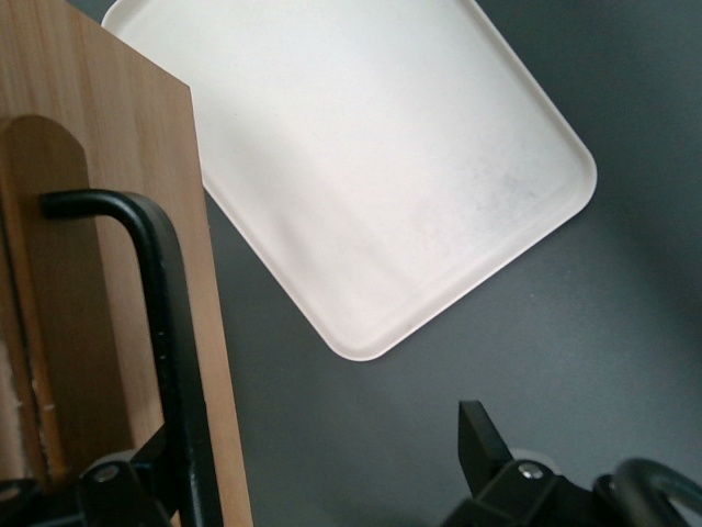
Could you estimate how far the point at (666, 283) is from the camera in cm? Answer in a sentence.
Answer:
Its depth is about 35.3 centimetres.
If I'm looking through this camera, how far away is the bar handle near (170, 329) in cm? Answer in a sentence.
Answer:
The camera is 11.2 centimetres from the bar handle near (170, 329).
